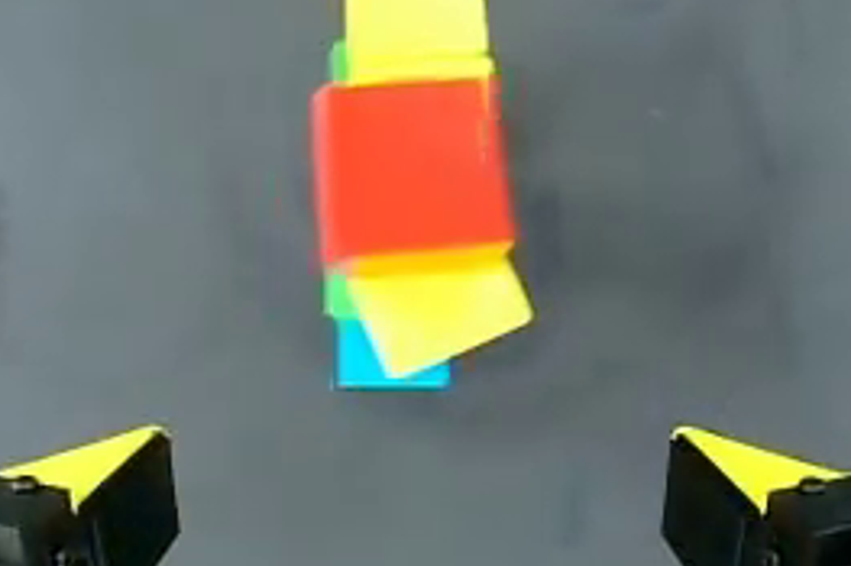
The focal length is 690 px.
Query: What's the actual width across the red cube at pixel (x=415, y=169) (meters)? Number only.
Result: 0.030
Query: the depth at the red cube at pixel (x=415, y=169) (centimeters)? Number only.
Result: 11.0
